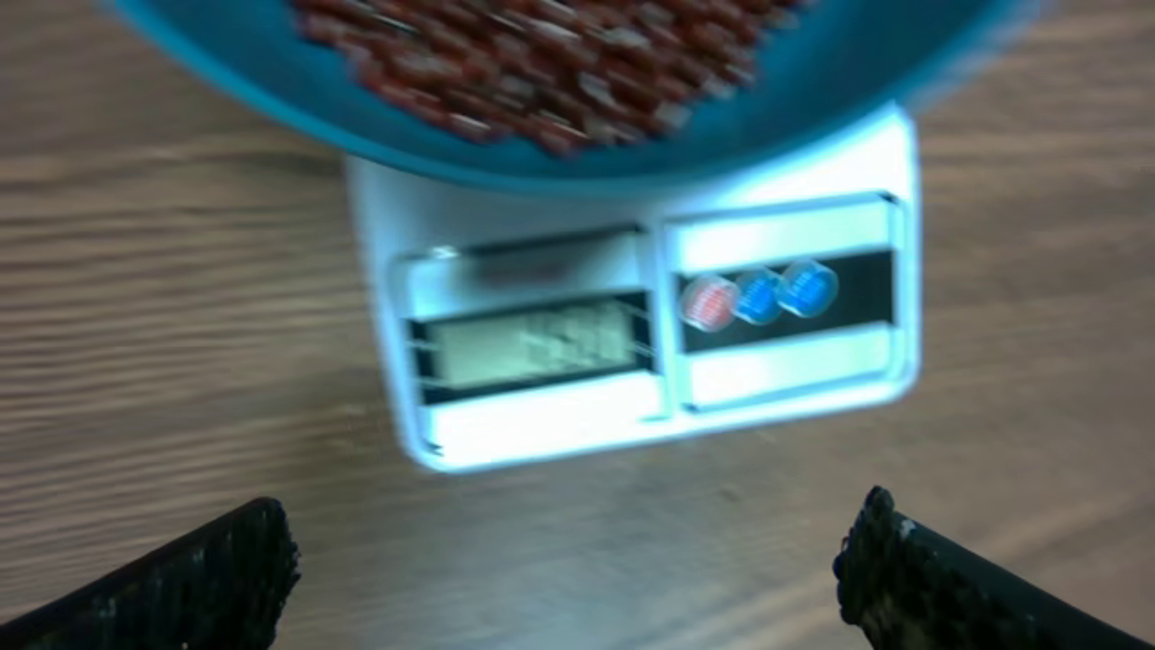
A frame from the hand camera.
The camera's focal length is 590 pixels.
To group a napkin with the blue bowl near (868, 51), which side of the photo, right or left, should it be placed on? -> right
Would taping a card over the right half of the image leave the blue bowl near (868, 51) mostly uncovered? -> no
